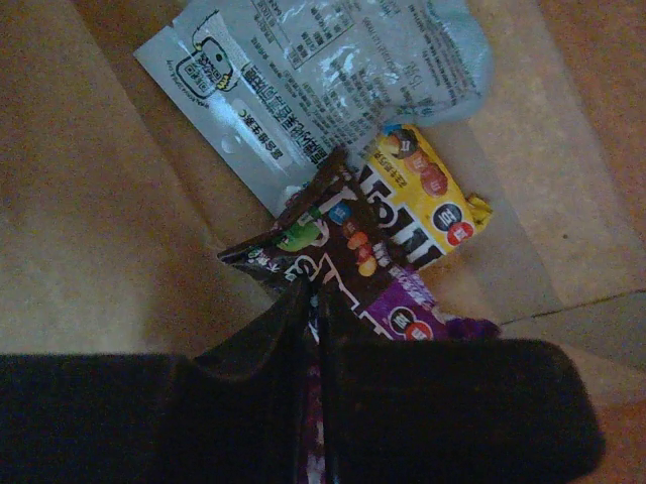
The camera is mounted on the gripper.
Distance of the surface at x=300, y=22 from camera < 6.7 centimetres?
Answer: Nope
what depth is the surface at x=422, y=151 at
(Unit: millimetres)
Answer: 148 millimetres
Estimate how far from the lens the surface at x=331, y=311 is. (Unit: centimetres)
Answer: 10.6 centimetres
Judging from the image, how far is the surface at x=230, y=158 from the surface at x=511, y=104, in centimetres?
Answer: 10.7 centimetres
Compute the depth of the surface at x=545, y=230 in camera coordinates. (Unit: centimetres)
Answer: 16.9 centimetres
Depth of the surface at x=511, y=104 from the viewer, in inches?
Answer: 5.8 inches
